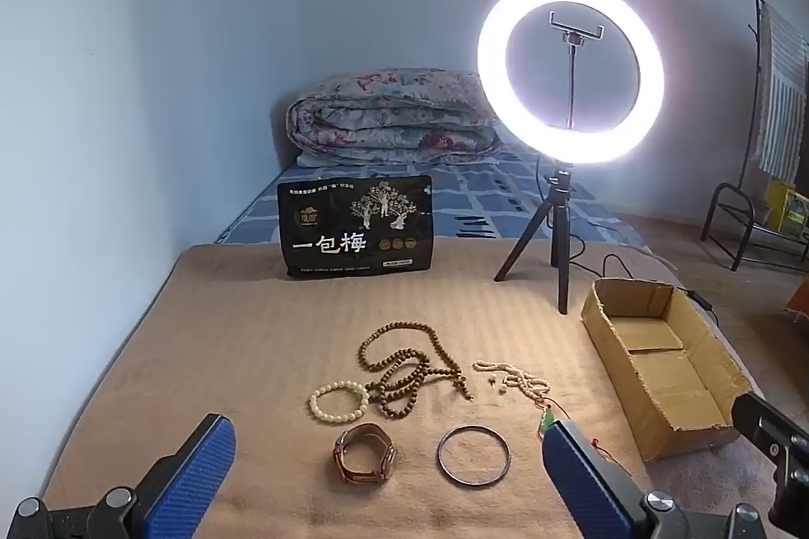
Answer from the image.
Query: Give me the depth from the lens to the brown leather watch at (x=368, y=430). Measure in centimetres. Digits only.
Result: 35.0
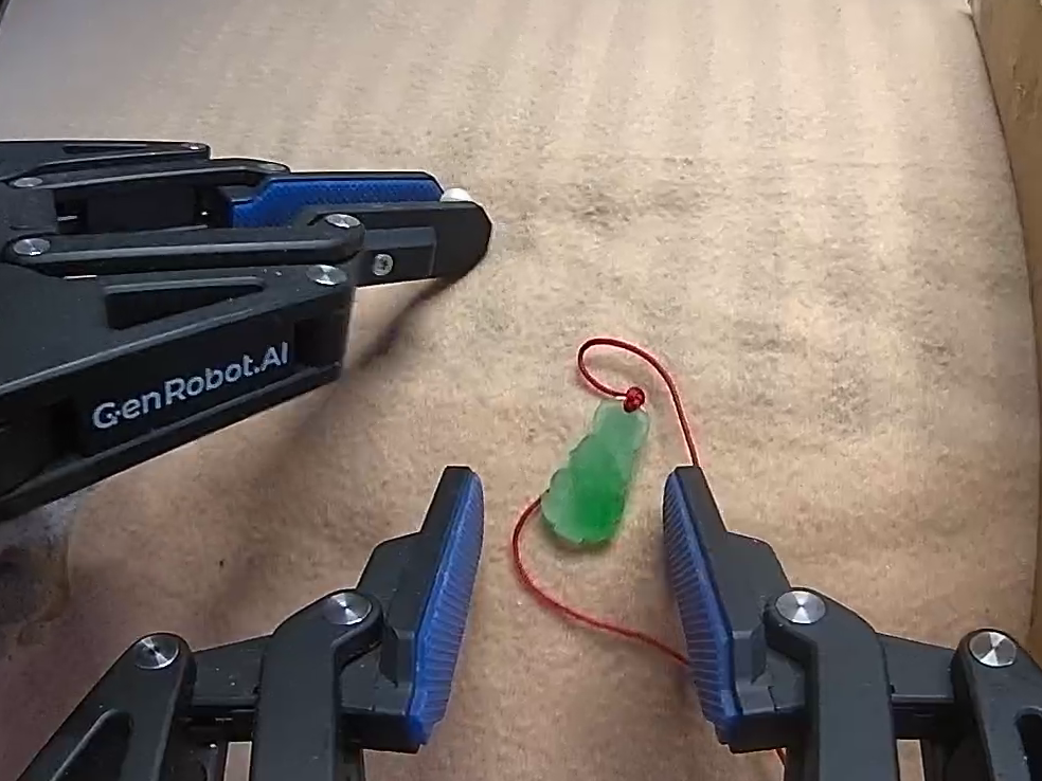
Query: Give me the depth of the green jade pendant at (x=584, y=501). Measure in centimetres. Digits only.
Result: 13.2
